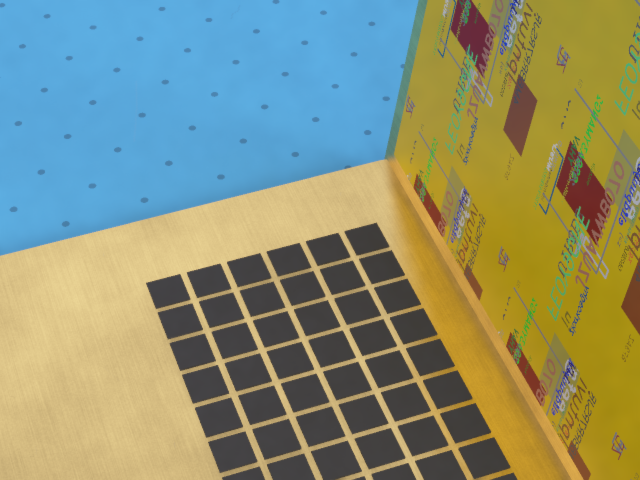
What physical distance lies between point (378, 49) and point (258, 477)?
29.5cm

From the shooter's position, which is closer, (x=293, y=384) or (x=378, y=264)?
(x=293, y=384)

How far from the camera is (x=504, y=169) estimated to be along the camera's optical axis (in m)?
0.664

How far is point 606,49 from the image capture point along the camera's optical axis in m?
0.576

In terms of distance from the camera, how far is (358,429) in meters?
0.664

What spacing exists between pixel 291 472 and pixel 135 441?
6.6cm

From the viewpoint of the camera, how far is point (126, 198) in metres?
0.780

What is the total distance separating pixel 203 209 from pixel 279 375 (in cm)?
10.9

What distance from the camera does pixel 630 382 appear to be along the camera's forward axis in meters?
0.592

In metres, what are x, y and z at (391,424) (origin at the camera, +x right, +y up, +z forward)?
(0.030, -0.076, 0.667)

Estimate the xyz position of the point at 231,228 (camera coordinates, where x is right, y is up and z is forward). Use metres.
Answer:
(-0.041, 0.005, 0.748)

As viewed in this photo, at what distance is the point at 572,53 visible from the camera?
599mm

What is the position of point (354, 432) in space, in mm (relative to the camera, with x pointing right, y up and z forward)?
(14, -79, 663)

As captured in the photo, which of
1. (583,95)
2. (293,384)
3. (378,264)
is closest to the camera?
(583,95)

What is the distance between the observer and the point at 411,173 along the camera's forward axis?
75.4 centimetres

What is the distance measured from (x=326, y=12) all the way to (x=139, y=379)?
281mm

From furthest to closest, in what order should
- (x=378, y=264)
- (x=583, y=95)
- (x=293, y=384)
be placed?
1. (x=378, y=264)
2. (x=293, y=384)
3. (x=583, y=95)

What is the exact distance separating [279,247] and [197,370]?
81mm

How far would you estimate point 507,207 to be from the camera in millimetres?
666

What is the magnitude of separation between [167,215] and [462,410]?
0.577 ft

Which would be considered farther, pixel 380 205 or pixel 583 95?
pixel 380 205

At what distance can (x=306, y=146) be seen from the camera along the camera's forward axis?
80.5 centimetres

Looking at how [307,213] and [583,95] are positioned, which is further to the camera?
[307,213]
